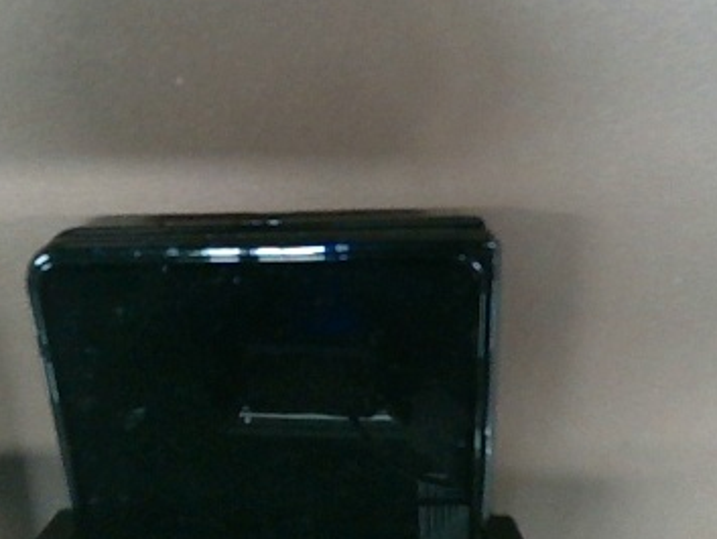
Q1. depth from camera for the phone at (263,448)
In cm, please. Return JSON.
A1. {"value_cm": 12.8}

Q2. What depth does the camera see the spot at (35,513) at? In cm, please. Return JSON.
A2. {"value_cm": 15.1}

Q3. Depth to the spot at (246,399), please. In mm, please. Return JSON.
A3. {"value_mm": 124}

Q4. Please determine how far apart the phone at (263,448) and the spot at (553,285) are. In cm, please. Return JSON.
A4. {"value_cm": 5.5}

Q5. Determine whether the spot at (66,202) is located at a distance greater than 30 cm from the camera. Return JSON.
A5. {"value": false}

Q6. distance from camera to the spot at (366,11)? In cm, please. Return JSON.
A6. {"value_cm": 11.6}

